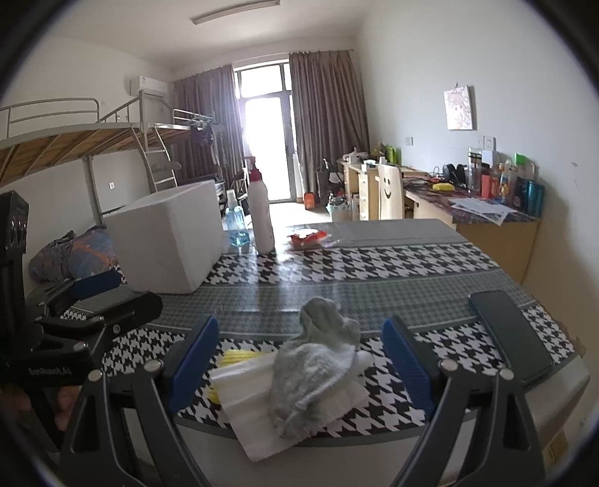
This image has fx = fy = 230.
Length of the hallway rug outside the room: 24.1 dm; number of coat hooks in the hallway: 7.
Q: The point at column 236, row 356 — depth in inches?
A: 8 in.
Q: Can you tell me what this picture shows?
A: A gripper reaches toward a crumpled grey cloth on a patterned table, in a room with a metal loft bed, a cluttered desk and a curtained glass door.
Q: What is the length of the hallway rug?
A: The hallway rug is 24.1 dm long.
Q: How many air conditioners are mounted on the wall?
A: Just one
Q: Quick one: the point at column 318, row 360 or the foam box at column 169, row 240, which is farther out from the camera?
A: The foam box.
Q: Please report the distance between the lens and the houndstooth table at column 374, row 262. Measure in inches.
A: 15 in.
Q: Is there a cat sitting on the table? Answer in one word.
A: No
